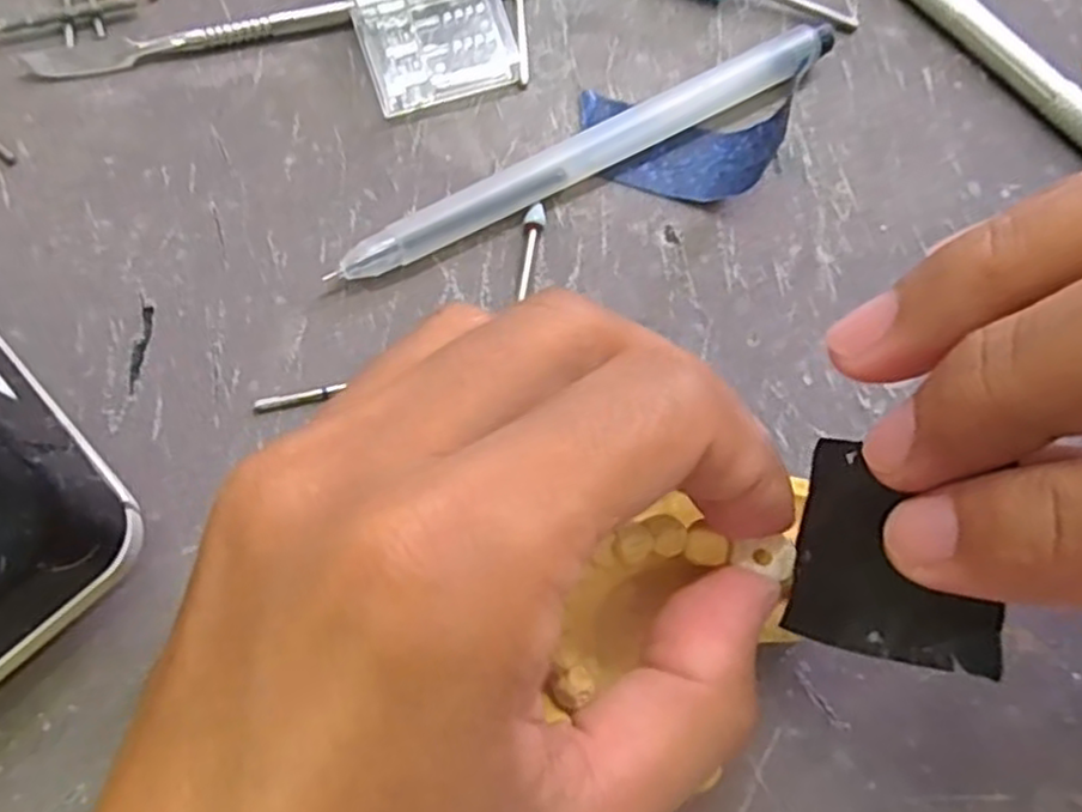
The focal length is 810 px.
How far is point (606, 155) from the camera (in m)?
0.175
